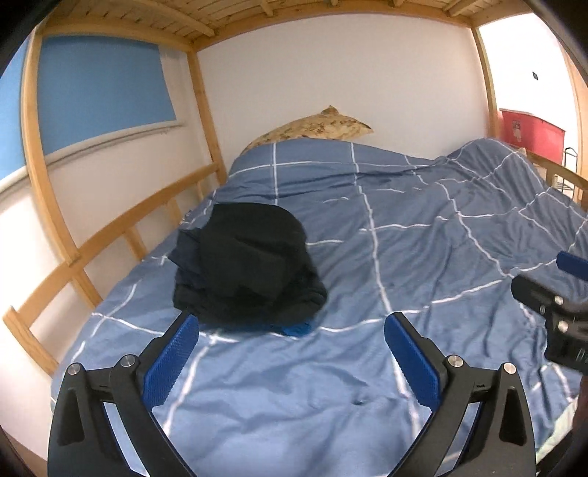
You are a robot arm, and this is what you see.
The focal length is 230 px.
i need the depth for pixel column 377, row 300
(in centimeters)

40.4

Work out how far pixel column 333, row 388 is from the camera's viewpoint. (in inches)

10.4

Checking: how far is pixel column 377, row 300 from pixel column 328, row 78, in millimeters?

1226

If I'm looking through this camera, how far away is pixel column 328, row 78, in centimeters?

100.4

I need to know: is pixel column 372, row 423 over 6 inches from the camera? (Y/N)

Y.

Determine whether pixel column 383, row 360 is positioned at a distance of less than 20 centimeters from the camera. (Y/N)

N.

